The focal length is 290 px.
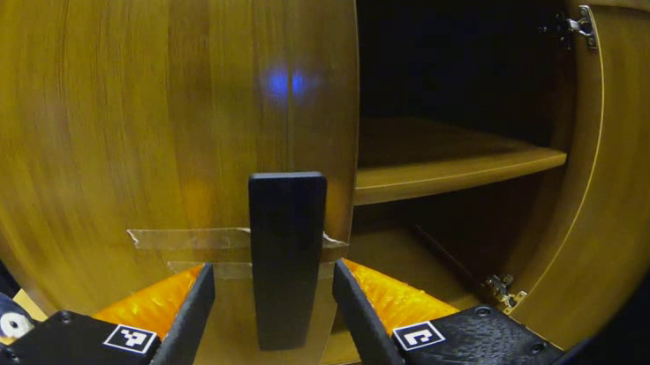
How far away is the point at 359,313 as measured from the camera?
107mm

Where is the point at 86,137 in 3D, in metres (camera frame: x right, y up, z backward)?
(-0.116, 0.021, -0.101)

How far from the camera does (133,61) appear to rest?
9.3cm

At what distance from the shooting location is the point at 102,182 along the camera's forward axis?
11.4 cm

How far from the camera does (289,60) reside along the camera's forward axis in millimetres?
115

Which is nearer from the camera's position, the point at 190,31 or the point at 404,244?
the point at 190,31

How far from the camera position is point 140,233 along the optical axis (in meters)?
0.134

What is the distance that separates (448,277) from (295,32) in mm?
457

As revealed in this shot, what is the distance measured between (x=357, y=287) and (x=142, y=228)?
11.8 cm

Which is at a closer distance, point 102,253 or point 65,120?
point 65,120

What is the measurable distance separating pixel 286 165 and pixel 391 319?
94 millimetres

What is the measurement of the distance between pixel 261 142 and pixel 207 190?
40 millimetres

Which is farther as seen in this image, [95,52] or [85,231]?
[85,231]

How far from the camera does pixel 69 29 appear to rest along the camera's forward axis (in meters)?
0.070

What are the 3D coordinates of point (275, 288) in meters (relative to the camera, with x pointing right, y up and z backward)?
(-0.024, -0.064, -0.137)

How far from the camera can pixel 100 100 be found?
95 mm

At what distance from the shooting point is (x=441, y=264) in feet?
1.466

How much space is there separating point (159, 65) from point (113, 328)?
124 mm

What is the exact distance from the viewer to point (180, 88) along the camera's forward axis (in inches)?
4.22

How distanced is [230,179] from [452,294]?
404 mm

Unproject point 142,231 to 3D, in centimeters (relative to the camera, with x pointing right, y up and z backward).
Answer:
(-10.1, -3.5, -13.4)

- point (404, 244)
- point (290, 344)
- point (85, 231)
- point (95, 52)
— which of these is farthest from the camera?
point (404, 244)

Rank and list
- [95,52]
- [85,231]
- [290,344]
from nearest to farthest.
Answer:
[95,52] → [85,231] → [290,344]
